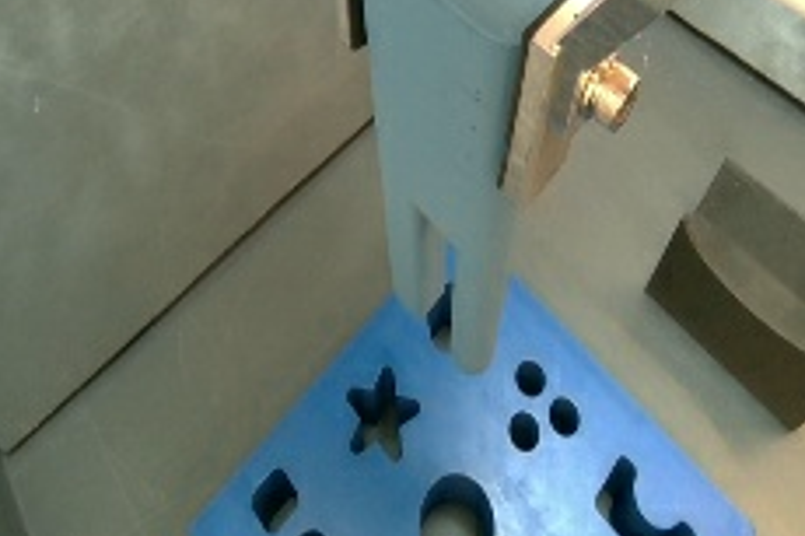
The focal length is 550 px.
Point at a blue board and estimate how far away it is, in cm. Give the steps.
Position in the image: (593, 523)
Edges: (246, 464), (691, 464)
Apparent size = 691 - 246 = 445 px
Physical size ≈ 26.0 cm
Depth = focal length × physical size / apparent size = 550 × 26.0 / 445 = 32.1 cm
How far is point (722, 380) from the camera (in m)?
0.390
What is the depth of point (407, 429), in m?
0.328
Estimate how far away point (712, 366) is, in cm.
39.5
